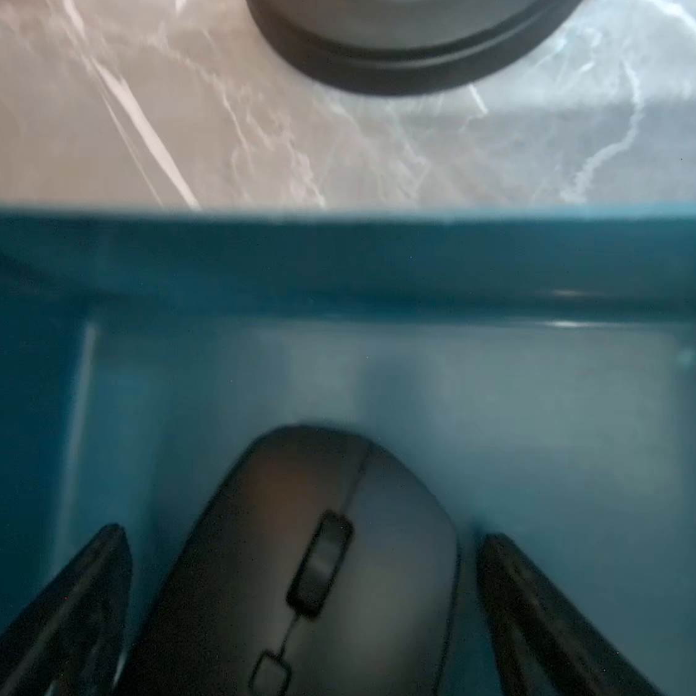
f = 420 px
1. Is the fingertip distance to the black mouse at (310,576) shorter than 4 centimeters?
Yes.
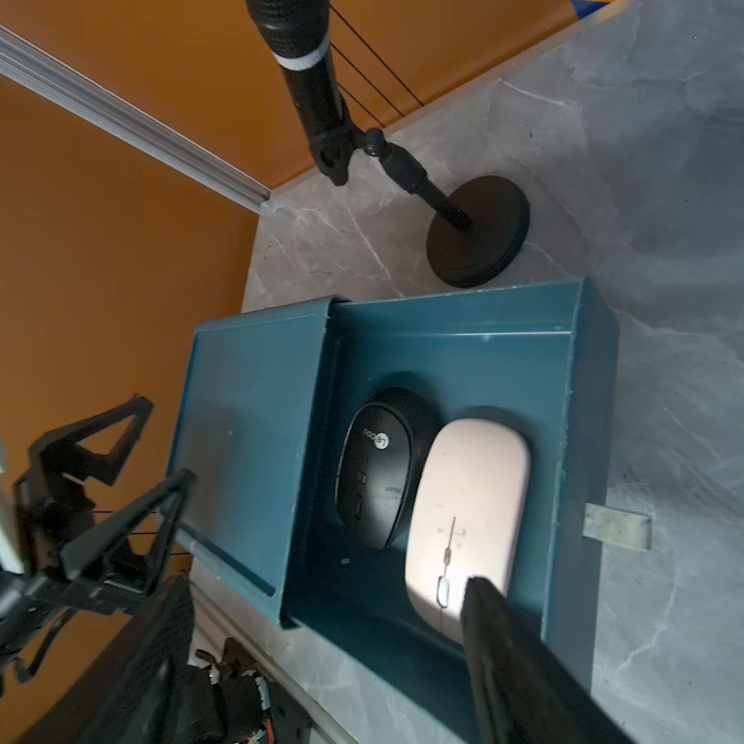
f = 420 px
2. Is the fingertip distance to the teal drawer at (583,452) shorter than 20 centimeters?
Yes.
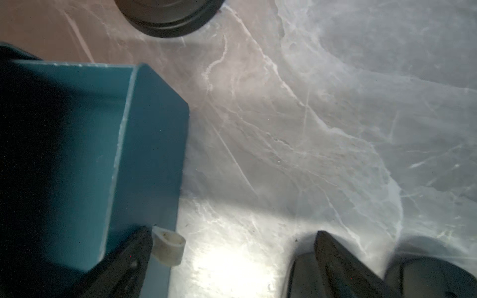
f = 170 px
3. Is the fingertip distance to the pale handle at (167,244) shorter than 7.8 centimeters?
Yes.
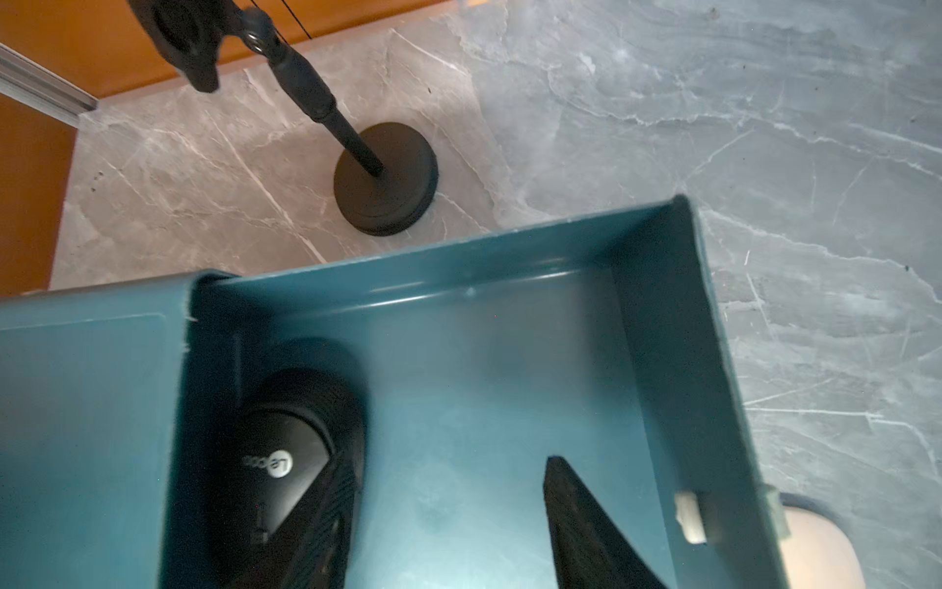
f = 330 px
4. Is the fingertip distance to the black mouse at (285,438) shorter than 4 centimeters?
No.
